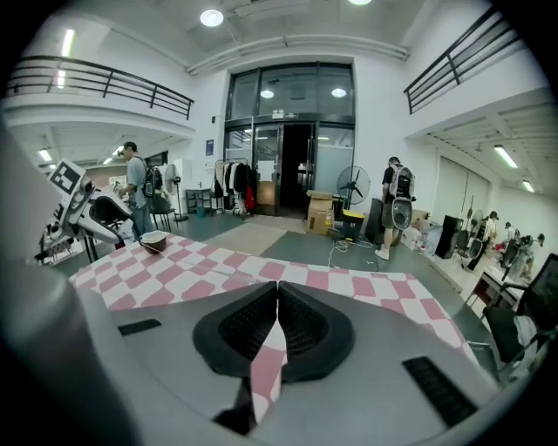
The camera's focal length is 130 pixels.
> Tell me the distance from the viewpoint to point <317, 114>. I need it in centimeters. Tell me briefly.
Seen from the camera, point <317, 114> lies at a depth of 265.3 centimeters.
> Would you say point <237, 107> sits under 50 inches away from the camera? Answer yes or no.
no
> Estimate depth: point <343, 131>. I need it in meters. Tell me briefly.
The camera sees point <343, 131> at a depth of 2.709 meters.
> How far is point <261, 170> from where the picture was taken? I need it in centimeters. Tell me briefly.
Seen from the camera, point <261, 170> lies at a depth of 339.2 centimeters.
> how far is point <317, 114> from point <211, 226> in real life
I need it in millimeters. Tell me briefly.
From point <211, 226> to point <317, 114> it is 3656 millimeters.
